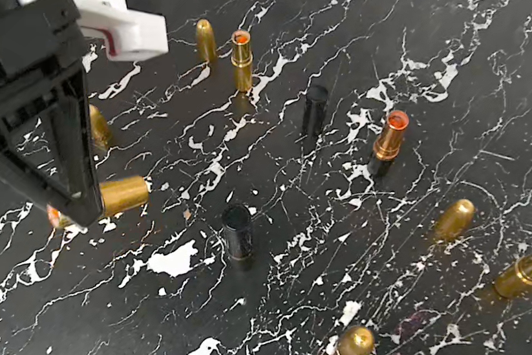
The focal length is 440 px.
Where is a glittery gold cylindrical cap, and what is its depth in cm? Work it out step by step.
Location: (453, 222)
Opposite edges: (437, 240), (471, 202)
Size in pixels = √((471 - 437)² + (240 - 202)²) = 51 px
Real size ≈ 4.2 cm
Depth = focal length · real size / size in pixels = 440 · 4.2 / 51 = 36.2 cm
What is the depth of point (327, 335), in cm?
32.8
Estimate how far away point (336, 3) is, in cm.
47.2
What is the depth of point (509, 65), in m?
0.419
